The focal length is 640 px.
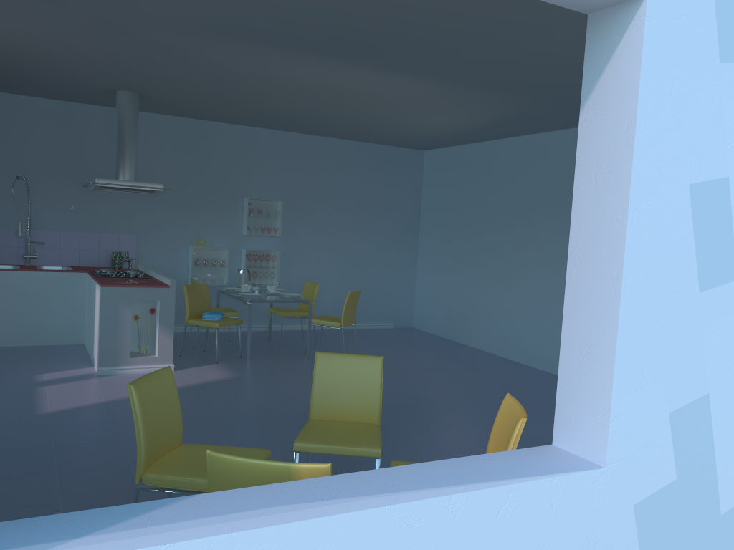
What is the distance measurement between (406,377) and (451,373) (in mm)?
554

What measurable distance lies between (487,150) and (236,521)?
6886 millimetres

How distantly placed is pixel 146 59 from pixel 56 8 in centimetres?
105

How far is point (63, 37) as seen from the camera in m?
4.30

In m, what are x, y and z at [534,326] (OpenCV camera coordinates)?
(1.77, 0.55, 6.71)

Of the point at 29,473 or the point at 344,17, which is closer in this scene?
the point at 29,473

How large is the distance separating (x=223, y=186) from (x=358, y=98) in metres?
2.58

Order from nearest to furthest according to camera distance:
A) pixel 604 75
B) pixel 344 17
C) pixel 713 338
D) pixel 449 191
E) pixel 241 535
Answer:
1. pixel 241 535
2. pixel 604 75
3. pixel 713 338
4. pixel 344 17
5. pixel 449 191

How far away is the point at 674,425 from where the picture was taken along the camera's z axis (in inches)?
73.2

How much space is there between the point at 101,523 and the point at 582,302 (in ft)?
4.39

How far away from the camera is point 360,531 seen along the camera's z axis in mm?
1381

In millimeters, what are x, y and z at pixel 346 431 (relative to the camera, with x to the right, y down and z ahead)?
(-96, 736, 2989)

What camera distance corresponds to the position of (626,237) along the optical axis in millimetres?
1693

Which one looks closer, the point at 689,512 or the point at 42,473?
the point at 689,512

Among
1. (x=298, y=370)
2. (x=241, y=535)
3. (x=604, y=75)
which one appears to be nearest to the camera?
(x=241, y=535)

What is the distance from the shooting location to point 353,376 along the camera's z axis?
10.4 feet

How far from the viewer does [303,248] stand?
816 cm

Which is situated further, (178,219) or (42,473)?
(178,219)

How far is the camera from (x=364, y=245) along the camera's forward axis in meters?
8.57

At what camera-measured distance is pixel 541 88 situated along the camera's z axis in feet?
16.1

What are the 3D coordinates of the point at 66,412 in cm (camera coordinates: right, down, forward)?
(-200, 91, 422)

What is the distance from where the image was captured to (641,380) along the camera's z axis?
1.77 m

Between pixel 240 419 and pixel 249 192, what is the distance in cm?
403
